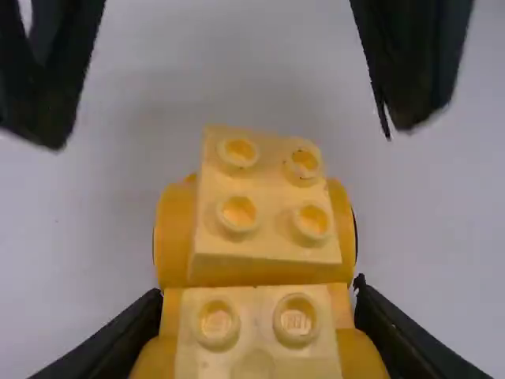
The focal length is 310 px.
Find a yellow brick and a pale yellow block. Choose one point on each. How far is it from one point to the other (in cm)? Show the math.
Yellow brick: pixel (265, 227), depth: about 6.4 cm
Pale yellow block: pixel (241, 332), depth: about 5.8 cm
Difference in the image plane: about 2.0 cm
Depth difference = 6.4 - 5.8 = 0.6 cm
Total distance = sqrt(difference in the image plane^2 + depth difference^2) = sqrt(2.0^2 + 0.6^2) = 2.1 cm
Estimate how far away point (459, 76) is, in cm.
17.5
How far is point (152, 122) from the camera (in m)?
0.152
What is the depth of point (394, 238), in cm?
11.7
